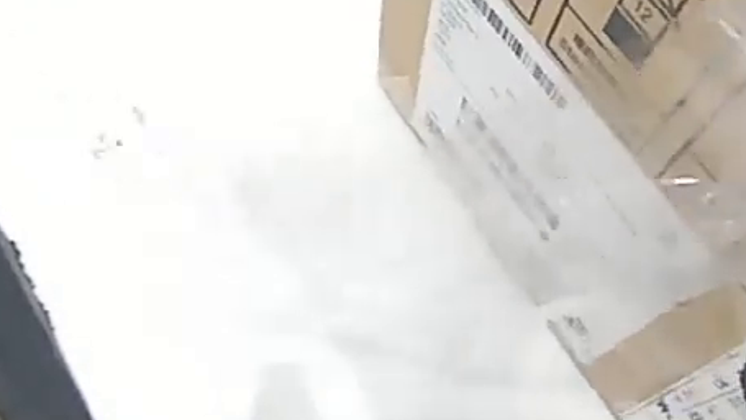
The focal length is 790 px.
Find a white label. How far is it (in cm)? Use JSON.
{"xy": [587, 232], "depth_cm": 21.1}
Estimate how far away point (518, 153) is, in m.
0.223
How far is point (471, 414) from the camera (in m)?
0.249
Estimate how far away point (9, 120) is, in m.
0.273
